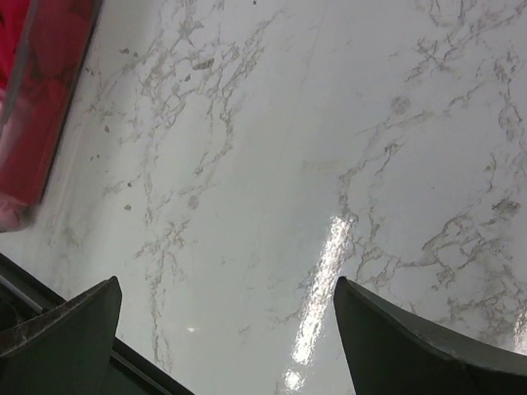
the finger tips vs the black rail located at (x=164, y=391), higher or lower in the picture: higher
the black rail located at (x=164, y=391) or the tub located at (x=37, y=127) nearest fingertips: black rail
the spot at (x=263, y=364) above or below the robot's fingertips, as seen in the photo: below
